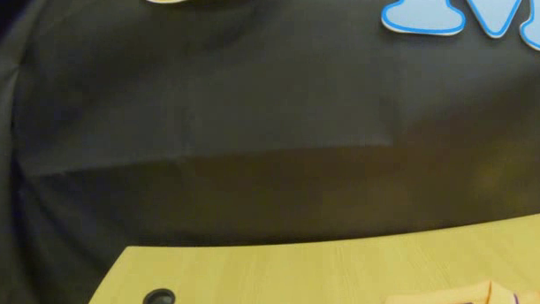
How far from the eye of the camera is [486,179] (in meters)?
0.371

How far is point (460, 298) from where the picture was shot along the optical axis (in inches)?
9.38

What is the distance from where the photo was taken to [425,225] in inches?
16.12

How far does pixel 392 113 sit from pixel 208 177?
0.299 m

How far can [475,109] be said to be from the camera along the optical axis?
1.140ft

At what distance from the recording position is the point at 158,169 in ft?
1.505

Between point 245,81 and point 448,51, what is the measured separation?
0.987 ft

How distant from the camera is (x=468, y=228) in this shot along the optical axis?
386 mm

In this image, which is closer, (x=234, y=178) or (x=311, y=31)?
(x=311, y=31)

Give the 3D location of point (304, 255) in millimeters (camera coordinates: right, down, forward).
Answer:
(46, 179, 408)

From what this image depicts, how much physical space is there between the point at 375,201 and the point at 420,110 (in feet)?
0.575

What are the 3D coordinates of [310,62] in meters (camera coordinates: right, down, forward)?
(0.048, -0.144, 0.382)

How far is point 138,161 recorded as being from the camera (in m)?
0.464

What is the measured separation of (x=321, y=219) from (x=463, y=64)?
35.8 centimetres

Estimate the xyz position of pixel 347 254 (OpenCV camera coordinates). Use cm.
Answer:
(11.2, 17.7, 39.4)

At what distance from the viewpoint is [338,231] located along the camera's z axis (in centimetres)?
43.4

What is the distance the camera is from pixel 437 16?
32.4cm

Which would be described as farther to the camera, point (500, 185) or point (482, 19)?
point (500, 185)

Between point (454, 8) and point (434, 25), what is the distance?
54 mm

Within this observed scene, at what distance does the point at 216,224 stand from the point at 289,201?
13.8cm
